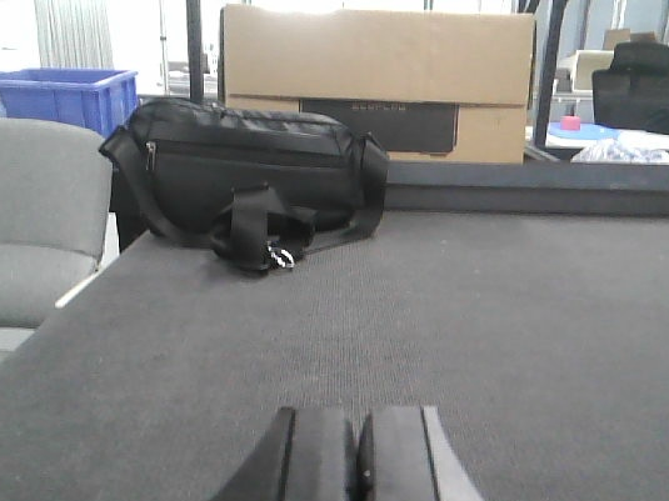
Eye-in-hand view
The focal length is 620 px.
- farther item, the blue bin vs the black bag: blue bin
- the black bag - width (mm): 320
